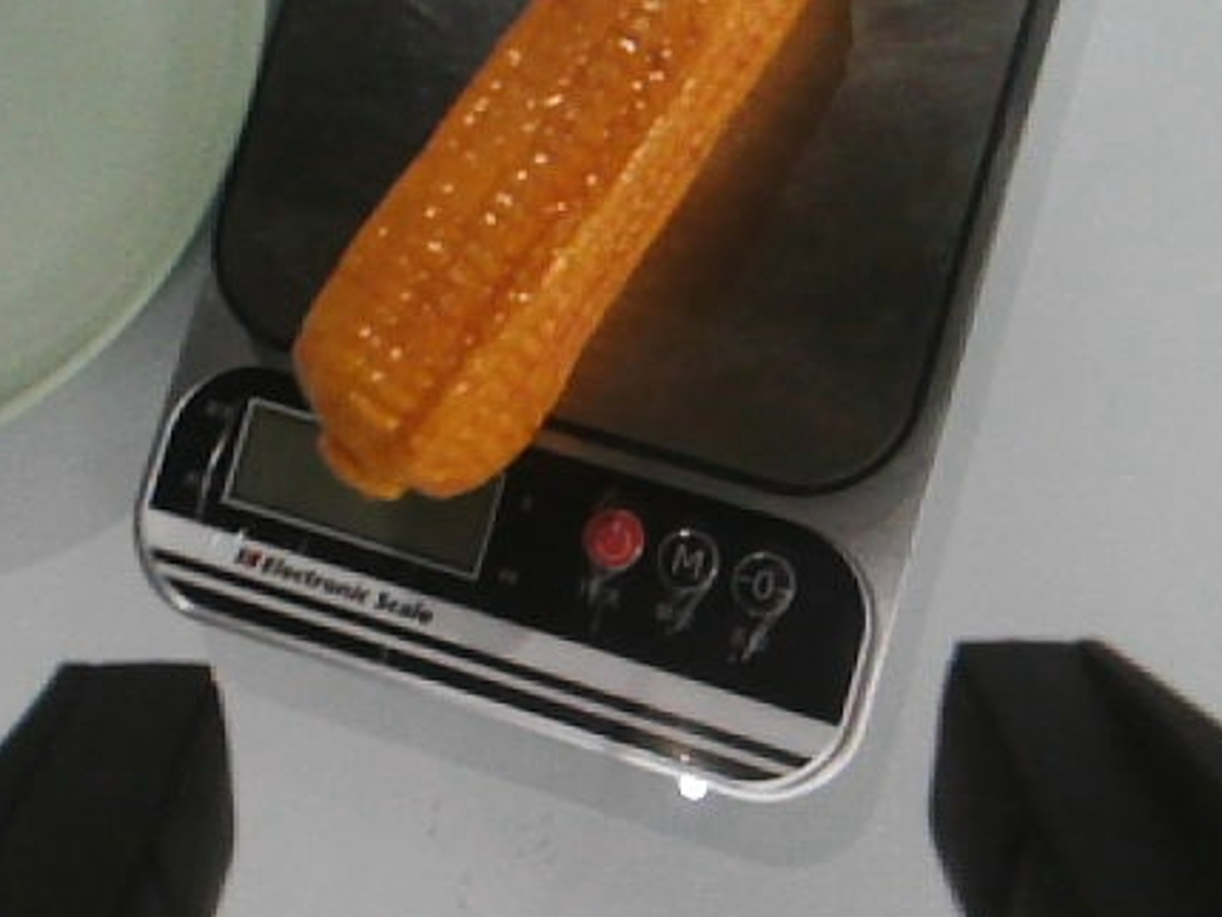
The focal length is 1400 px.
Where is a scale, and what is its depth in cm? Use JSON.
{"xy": [667, 590], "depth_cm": 26.3}
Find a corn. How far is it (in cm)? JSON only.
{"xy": [448, 328], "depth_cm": 21.9}
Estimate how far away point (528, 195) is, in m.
0.22
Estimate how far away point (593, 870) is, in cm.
28.3
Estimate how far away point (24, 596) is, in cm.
31.0
